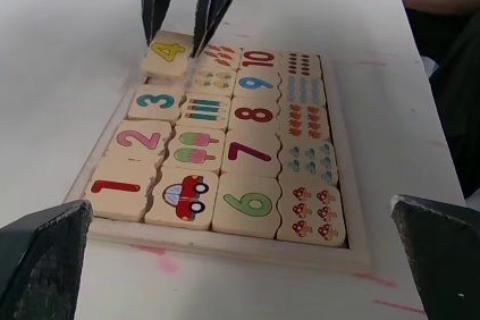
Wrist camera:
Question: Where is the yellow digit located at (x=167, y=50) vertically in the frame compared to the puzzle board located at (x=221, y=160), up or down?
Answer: up

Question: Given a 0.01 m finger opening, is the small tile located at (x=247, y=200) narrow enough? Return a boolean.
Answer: false

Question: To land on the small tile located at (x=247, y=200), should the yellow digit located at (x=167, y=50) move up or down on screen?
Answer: down

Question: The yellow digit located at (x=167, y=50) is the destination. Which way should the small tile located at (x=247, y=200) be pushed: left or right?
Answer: left

